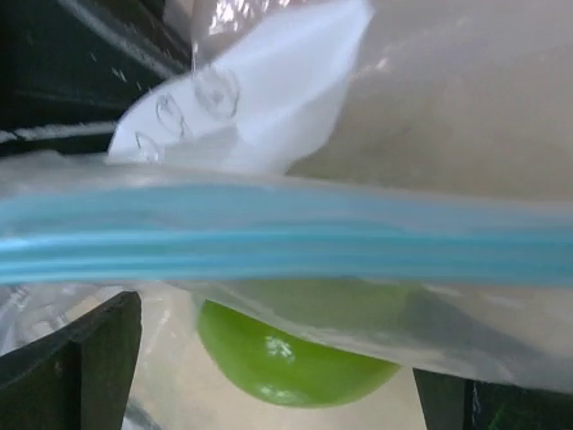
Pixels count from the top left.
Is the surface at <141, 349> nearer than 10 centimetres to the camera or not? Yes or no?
No
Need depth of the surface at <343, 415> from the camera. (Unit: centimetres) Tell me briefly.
The estimated depth of the surface at <343, 415> from the camera is 23.8 centimetres.
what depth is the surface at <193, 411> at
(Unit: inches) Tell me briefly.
From the viewpoint of this photo, the surface at <193, 411> is 12.0 inches away.
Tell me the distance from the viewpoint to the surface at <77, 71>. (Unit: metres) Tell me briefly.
From where the picture was taken, the surface at <77, 71> is about 0.111 metres away.
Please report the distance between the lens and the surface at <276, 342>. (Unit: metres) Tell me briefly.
The camera sees the surface at <276, 342> at a depth of 0.149 metres.
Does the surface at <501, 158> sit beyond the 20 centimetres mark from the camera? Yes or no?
No
